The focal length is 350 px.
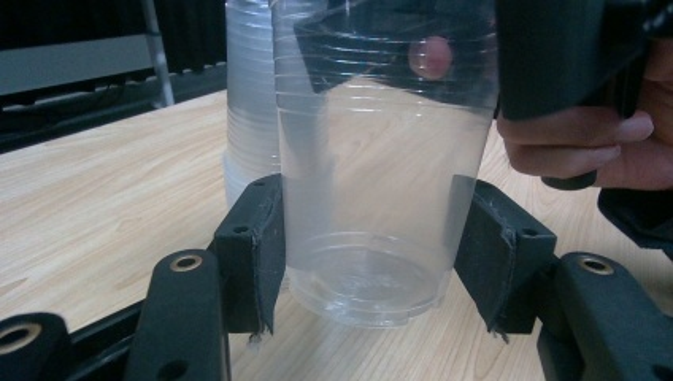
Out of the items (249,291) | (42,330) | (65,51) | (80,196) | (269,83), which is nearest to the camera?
(42,330)

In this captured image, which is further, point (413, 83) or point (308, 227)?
point (308, 227)

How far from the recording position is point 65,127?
5.266 ft

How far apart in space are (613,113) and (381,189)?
0.457 ft

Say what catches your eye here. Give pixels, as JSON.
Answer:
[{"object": "clear plastic cup", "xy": [381, 197]}]

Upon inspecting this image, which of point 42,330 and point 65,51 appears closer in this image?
point 42,330

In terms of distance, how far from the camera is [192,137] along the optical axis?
42.2 centimetres

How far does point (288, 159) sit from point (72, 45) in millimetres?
1743

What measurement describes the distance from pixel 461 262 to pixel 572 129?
0.103 meters

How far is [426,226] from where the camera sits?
83 millimetres

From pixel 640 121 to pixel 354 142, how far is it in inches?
6.40

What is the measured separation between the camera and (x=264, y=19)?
15.5cm

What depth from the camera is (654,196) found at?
0.672 ft

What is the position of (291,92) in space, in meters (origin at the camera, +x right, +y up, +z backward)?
(-0.010, 0.022, -0.076)

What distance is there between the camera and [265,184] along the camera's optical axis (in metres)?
0.105

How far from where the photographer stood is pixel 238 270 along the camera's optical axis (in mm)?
76

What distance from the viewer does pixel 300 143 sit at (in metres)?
0.081

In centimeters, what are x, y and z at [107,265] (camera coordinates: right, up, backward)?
(-17.0, -5.5, -25.3)
